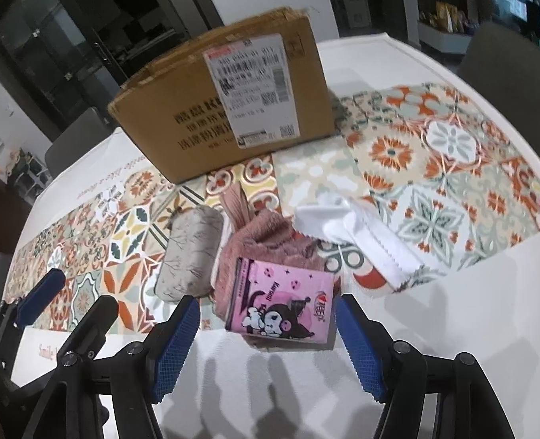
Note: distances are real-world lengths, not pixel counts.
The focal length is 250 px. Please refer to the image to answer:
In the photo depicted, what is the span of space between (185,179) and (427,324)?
321mm

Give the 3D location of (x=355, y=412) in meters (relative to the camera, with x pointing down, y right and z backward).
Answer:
(0.140, 0.064, -0.130)

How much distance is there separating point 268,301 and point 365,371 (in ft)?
0.298

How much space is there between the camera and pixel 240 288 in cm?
15.5

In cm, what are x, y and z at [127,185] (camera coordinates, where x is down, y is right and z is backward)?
(-6.5, -25.6, -38.7)

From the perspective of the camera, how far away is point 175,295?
21.3 centimetres

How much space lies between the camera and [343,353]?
0.521 ft

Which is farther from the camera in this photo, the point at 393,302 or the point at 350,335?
the point at 393,302

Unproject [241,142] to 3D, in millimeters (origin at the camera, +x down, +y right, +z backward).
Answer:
(-91, -34, -277)

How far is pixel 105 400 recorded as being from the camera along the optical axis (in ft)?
0.591

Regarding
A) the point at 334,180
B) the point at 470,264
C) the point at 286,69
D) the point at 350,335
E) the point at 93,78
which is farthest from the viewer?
the point at 93,78

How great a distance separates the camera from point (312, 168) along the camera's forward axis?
0.868 ft

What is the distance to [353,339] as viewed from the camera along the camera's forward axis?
8.6cm

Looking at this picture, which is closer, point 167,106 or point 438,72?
point 167,106

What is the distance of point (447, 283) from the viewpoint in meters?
0.158

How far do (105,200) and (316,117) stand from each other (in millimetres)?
399

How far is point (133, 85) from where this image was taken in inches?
10.38

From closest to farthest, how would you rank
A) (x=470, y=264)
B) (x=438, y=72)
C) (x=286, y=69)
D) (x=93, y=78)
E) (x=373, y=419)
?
1. (x=373, y=419)
2. (x=470, y=264)
3. (x=286, y=69)
4. (x=438, y=72)
5. (x=93, y=78)

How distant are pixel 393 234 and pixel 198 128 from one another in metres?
0.226

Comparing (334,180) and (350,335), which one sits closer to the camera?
(350,335)

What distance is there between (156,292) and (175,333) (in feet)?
0.571

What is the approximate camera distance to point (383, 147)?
0.251m
